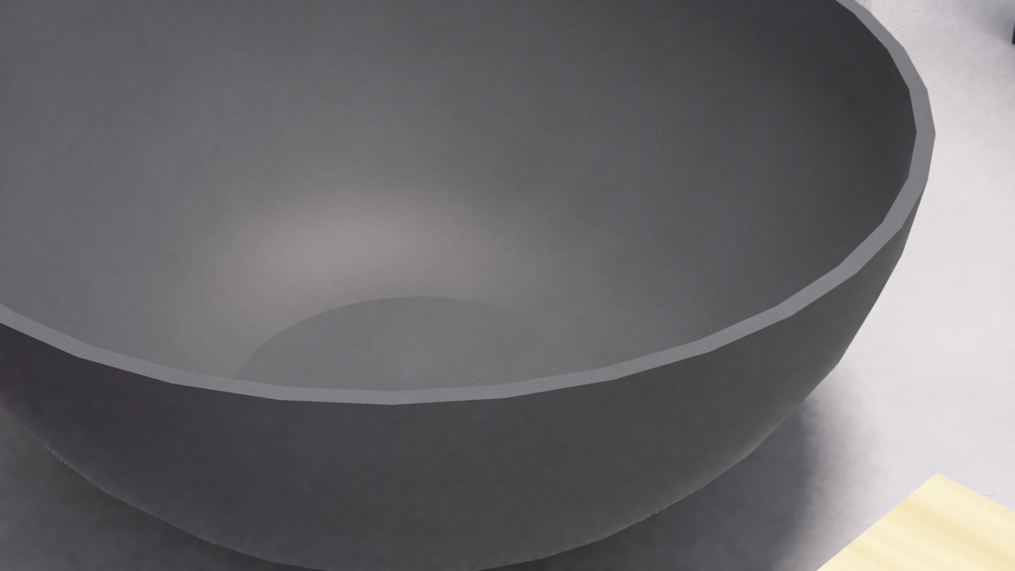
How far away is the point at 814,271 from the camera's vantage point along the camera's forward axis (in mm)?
379

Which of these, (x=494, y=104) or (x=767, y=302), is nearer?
(x=767, y=302)

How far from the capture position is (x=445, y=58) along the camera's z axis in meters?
0.436

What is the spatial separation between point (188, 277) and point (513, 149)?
0.230 ft

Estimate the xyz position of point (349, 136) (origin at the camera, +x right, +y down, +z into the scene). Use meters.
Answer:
(-0.032, -0.030, 0.434)

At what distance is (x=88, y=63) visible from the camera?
0.408 m

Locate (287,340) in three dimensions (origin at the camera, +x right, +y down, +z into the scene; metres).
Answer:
(-0.041, 0.010, 0.409)

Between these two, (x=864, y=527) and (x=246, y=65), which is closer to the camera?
(x=864, y=527)

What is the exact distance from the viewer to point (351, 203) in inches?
17.00

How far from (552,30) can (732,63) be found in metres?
0.040

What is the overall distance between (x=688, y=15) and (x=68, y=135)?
0.120 m

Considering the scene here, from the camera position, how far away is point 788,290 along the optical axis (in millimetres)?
384

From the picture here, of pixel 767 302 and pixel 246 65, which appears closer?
pixel 767 302

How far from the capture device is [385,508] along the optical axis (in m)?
0.303

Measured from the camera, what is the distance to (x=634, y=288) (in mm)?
414

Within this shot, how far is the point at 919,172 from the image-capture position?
1.104 feet

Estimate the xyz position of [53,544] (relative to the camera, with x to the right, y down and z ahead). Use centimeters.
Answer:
(-7.7, 4.4, 36.6)

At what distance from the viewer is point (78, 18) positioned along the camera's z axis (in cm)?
40.6

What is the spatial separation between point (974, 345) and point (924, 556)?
0.537ft

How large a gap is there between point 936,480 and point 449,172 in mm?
183

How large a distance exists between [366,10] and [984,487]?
154 millimetres
